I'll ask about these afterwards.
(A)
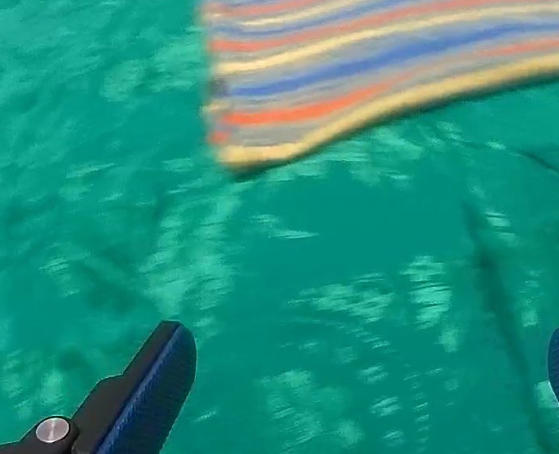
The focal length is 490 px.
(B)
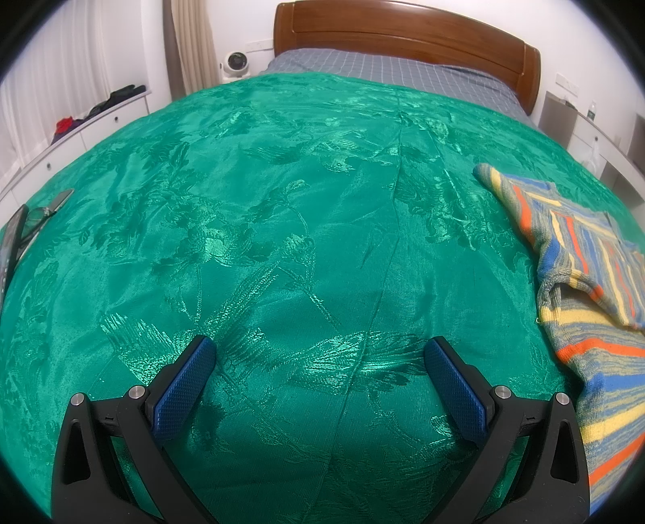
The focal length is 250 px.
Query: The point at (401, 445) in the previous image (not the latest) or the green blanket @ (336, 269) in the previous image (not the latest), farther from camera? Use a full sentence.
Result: Measured from the camera, the farther of the point at (401, 445) in the previous image (not the latest) and the green blanket @ (336, 269) in the previous image (not the latest) is the green blanket @ (336, 269) in the previous image (not the latest).
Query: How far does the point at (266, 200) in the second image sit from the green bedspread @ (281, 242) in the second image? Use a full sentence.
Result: The point at (266, 200) in the second image lies at a distance from the green bedspread @ (281, 242) in the second image of about 4.0 cm.
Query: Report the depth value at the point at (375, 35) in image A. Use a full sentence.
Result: The estimated depth of the point at (375, 35) in image A from the camera is 31.6 cm.
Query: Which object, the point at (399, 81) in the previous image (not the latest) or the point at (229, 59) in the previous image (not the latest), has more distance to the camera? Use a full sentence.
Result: Between the point at (399, 81) in the previous image (not the latest) and the point at (229, 59) in the previous image (not the latest), the greater distance from the camera belongs to the point at (229, 59) in the previous image (not the latest).
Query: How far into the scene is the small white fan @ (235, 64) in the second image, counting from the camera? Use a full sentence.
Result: The small white fan @ (235, 64) in the second image appears at a camera distance of 136.3 cm.
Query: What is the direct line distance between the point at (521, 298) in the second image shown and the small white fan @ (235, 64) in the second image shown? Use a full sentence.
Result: Taking depth into account, the point at (521, 298) in the second image shown and the small white fan @ (235, 64) in the second image shown are 217.2 cm apart.
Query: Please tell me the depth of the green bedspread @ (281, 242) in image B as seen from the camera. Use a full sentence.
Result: From where the picture was taken, the green bedspread @ (281, 242) in image B is about 12.4 cm away.
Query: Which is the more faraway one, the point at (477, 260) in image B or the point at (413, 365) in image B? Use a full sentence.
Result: Between the point at (477, 260) in image B and the point at (413, 365) in image B, the object deeper in the scene is the point at (477, 260) in image B.
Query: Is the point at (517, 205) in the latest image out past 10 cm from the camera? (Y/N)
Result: Y
